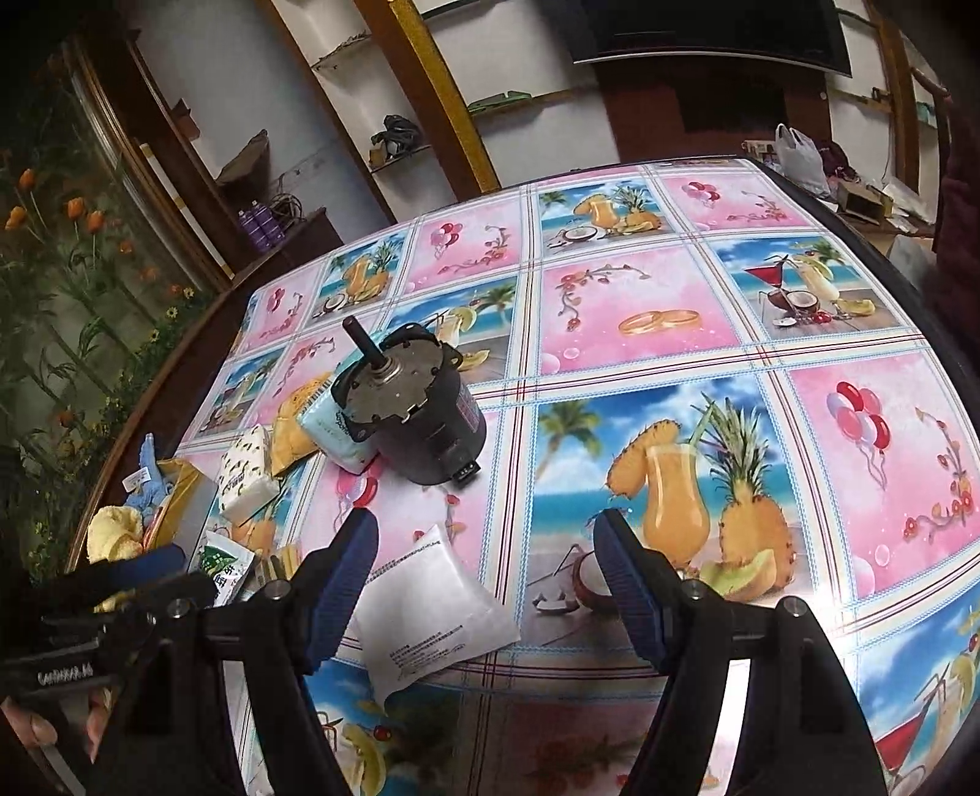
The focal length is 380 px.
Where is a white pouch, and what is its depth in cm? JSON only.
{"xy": [423, 615], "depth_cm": 14.9}
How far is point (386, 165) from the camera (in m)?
1.119
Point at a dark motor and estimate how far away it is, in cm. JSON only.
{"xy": [406, 396], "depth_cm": 16.7}
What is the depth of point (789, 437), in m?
0.137
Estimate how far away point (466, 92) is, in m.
1.011
